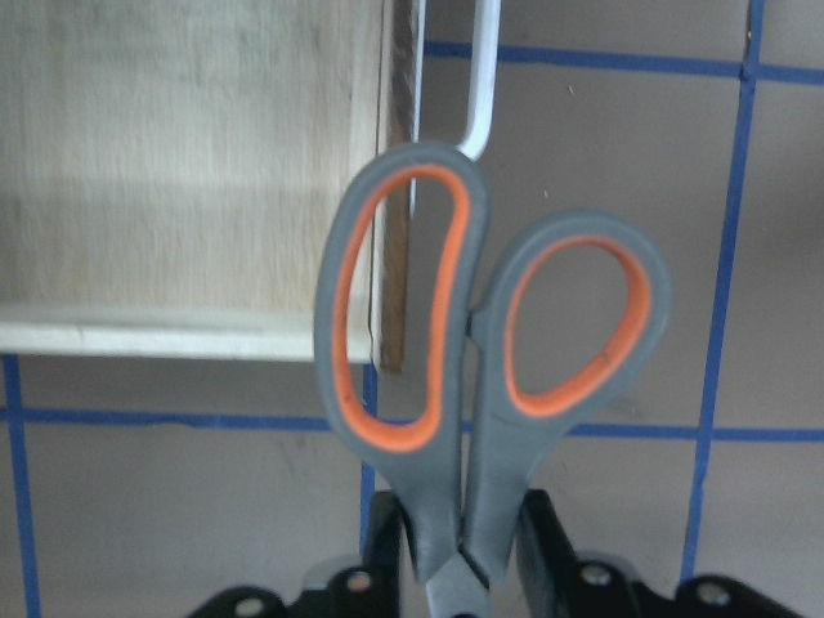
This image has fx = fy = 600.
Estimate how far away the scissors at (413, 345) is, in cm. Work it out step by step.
Real span ≈ 6.8 cm
Opposite edges: (318, 287), (561, 437)
Apparent span = √((561 - 318)² + (437 - 287)²) = 286 px
Depth = focal length · real span / apparent span = 600 · 6.8 / 286 = 14.3 cm
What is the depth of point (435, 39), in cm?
36.5
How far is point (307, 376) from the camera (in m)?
0.398
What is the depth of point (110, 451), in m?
0.403
